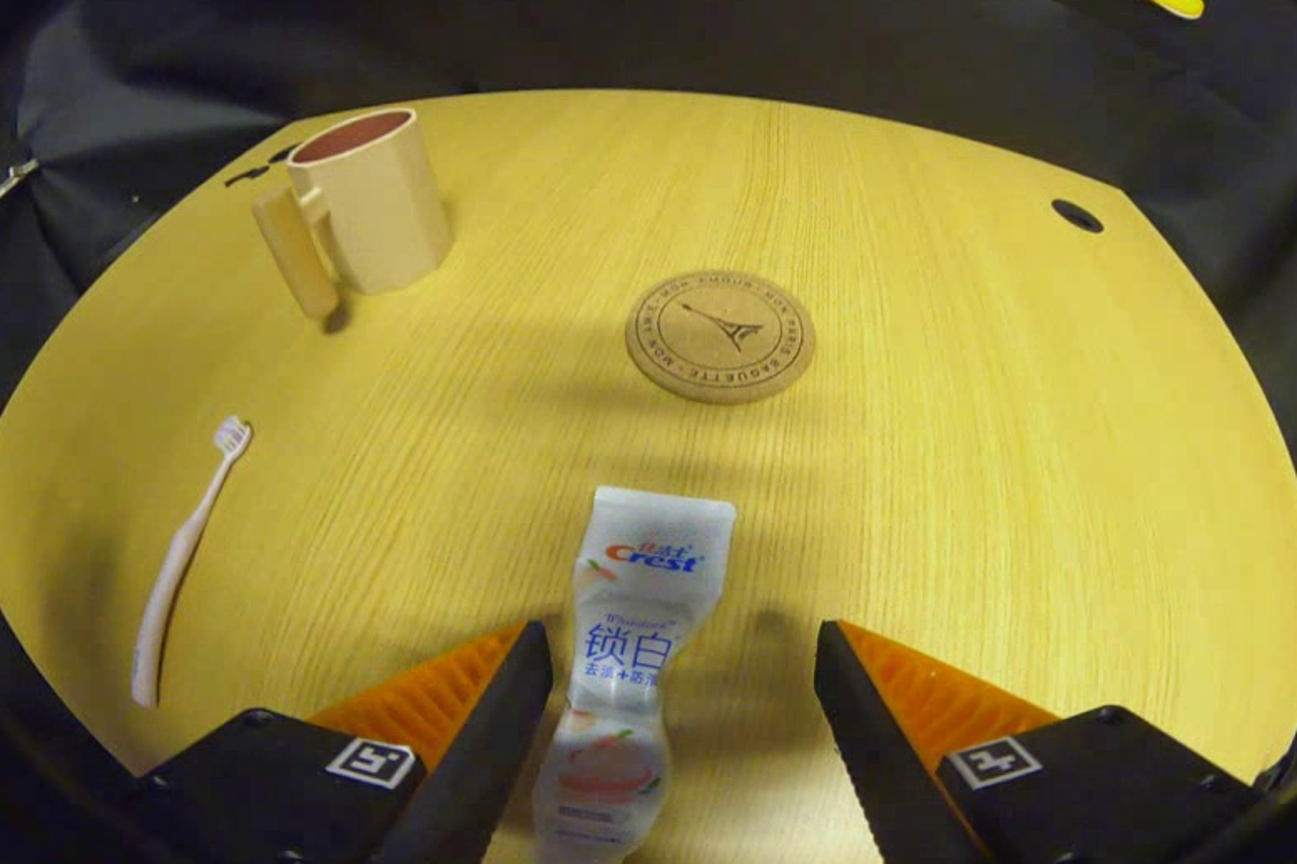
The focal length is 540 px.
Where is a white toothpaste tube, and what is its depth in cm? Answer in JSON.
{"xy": [600, 762], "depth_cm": 11.5}
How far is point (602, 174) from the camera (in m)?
0.373
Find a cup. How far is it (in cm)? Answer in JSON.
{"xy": [348, 219], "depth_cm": 22.5}
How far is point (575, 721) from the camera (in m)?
0.124
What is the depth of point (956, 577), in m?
0.181
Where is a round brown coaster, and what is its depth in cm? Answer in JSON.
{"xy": [719, 333], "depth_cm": 26.3}
